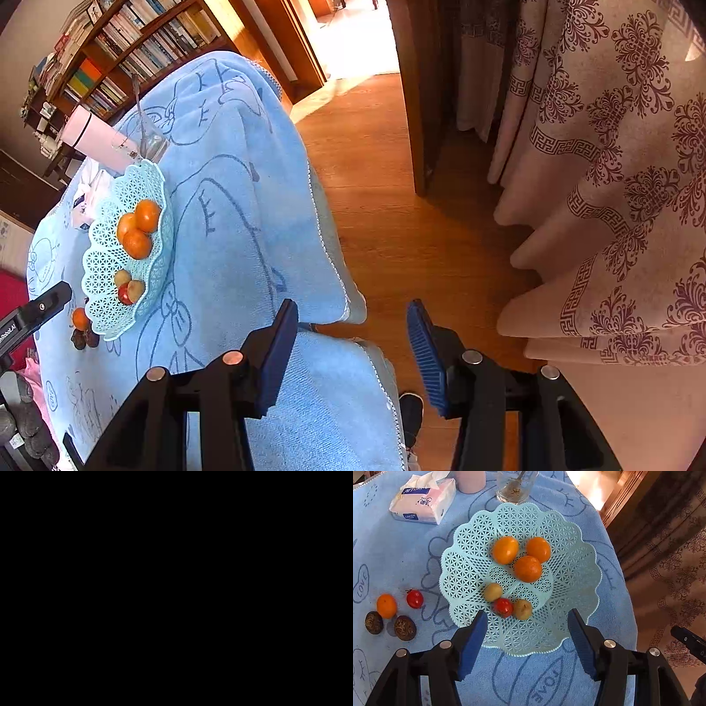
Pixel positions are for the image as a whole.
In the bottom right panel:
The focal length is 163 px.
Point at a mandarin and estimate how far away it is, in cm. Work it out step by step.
Pixel: (528, 568)
Opposite edges: (513, 569), (542, 569)
Span in the image = 542 − 513 = 29 px
Actual span ≈ 4.0 cm
Distance from the camera = focal length × actual span ÷ span in the image = 163 × 4.0 ÷ 29 = 22.5 cm
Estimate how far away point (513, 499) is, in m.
0.284
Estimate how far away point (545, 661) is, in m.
0.208
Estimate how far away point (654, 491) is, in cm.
59.6
